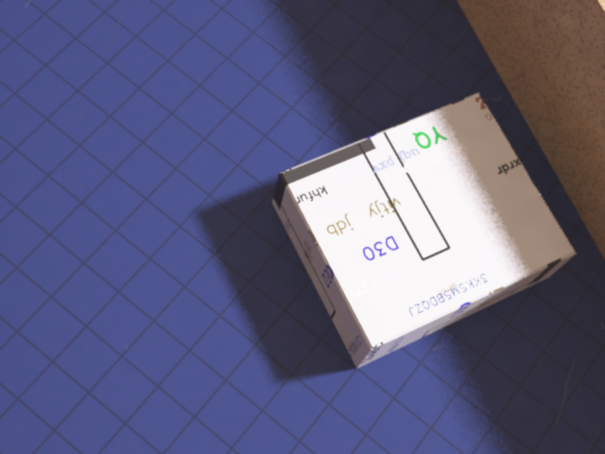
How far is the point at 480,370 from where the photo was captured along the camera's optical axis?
333 mm

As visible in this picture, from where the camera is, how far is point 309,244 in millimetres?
321

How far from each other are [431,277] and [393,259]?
1.4 centimetres

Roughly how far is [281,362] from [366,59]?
0.13m

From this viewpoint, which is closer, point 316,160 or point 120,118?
point 316,160

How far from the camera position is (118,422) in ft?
1.02

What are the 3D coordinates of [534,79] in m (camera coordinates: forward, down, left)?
(0.356, -0.055, -0.087)

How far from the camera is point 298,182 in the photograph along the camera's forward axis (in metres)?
0.32

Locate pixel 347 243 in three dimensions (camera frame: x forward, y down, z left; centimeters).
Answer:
(31.5, 0.5, -1.5)

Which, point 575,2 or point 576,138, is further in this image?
point 576,138

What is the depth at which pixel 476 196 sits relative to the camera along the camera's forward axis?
1.072 feet

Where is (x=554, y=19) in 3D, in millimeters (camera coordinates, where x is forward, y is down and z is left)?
(330, -72, -87)

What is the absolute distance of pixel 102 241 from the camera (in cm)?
33.4

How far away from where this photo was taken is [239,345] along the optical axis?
0.33 m

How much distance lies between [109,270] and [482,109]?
144 millimetres

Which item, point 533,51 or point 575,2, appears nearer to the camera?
point 575,2

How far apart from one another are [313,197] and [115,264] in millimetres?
73

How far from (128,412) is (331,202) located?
0.10 m

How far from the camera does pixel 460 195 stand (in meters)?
0.33

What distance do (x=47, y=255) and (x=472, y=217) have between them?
0.15 meters

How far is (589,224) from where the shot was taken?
1.167ft
